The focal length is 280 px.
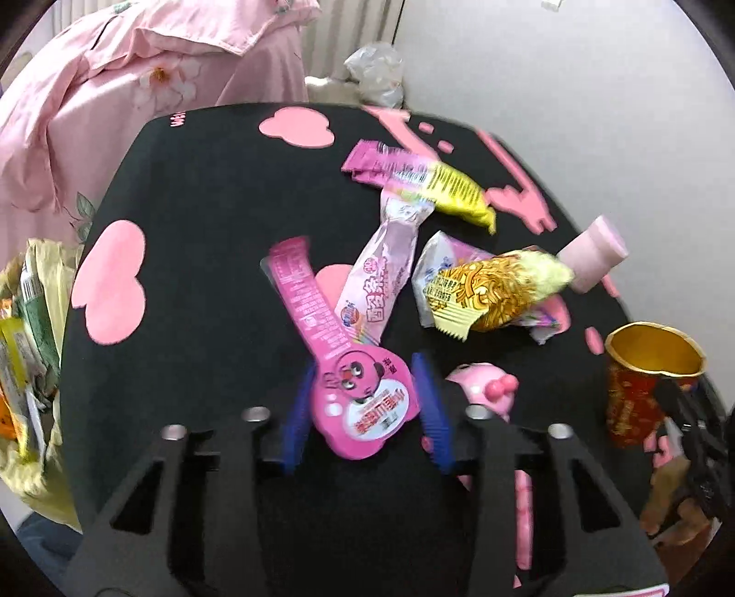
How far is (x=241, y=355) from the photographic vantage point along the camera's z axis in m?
0.121

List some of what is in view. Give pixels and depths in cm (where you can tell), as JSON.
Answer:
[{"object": "pink-and-white wrapper", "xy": [377, 280], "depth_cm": 14.8}, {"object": "pink-and-yellow wrapper", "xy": [426, 179], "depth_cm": 20.8}, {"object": "black table mat", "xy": [198, 220], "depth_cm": 15.3}, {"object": "can", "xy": [643, 391]}, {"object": "pink guitar-shaped candy wrapper", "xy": [353, 399], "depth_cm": 10.5}, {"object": "yellow noodle snack bag", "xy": [496, 289], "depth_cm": 12.8}]

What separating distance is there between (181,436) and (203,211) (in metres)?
0.146

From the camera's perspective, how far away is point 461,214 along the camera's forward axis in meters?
0.200

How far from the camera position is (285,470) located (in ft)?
0.207

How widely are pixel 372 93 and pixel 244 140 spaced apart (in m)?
1.557

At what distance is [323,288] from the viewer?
6.00 inches

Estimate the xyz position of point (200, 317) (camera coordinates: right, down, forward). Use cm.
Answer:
(-8.2, 1.2, 12.4)

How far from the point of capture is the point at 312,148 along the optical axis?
222mm

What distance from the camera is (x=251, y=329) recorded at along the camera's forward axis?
129 millimetres

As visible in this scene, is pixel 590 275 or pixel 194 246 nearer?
pixel 194 246

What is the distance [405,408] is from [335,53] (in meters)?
2.200

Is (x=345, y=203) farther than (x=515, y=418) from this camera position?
Yes

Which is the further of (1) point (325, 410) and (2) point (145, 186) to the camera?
(2) point (145, 186)

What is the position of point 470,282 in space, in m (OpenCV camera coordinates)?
(0.052, -0.005, 0.134)

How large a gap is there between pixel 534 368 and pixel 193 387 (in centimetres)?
20.0

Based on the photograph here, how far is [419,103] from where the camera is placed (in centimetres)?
130.6

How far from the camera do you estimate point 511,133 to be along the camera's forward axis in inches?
30.45
